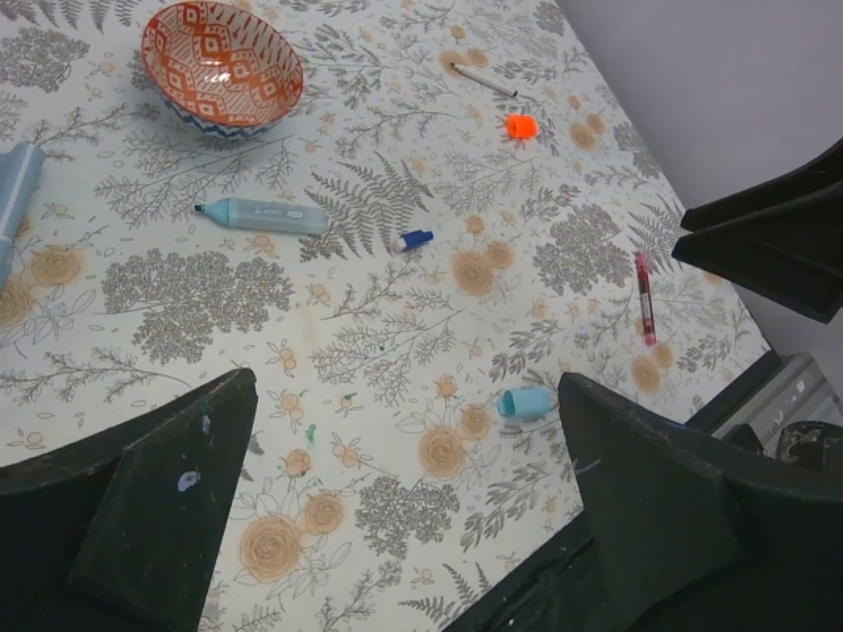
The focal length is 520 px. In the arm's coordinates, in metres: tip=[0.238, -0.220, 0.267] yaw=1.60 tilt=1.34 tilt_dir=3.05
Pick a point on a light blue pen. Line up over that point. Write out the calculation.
Light blue pen: pixel (239, 213)
Where the gripper would land: (254, 483)
Error right in the picture: about -0.040 m
Error up in the picture: about 0.196 m
Picture right, in the arm's axes = (cos(yaw), sin(yaw)) = (cos(1.60), sin(1.60)) = (-0.029, 1.000)
Picture up, in the arm's axes = (-sin(yaw), cos(yaw)) = (-1.000, -0.029)
Move = error right * picture right + error up * picture up = -0.040 * (-0.029, 1.000) + 0.196 * (-1.000, -0.029) = (-0.195, -0.046) m
New position = tip + move = (0.238, -0.220) + (-0.195, -0.046) = (0.043, -0.266) m
Distance to move = sqrt((-0.195)^2 + (-0.046)^2) = 0.200 m
Lined up already (within 0.02 m)? 0.200 >= 0.02, so no
